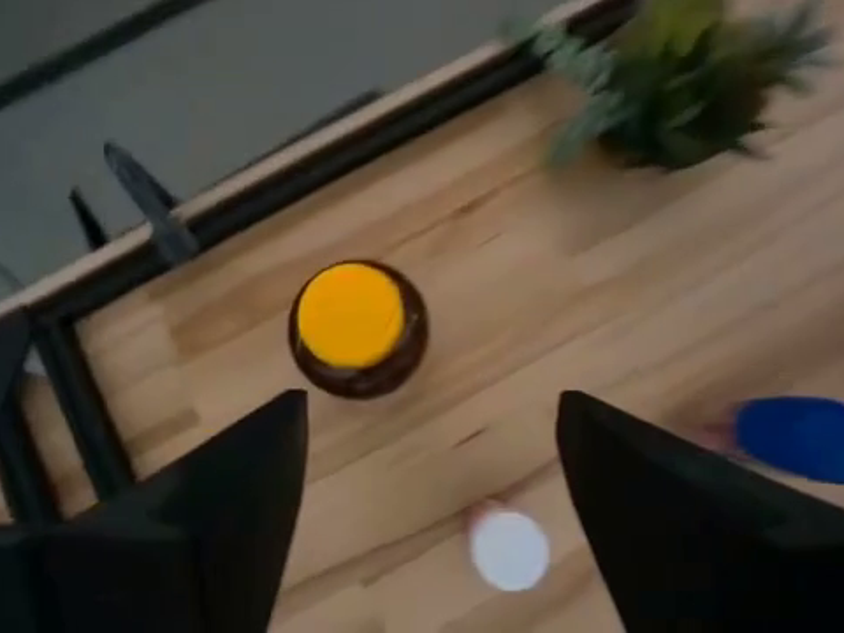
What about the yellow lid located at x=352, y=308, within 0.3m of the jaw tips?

Yes

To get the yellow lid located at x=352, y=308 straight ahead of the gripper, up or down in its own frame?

Down

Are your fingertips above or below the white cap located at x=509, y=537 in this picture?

Above

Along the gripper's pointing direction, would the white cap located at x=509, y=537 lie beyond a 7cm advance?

Yes

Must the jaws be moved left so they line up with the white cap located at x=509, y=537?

No

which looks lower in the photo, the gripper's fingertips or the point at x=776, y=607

The point at x=776, y=607

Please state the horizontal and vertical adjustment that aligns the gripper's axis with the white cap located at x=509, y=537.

Right 0.049m and down 0.141m

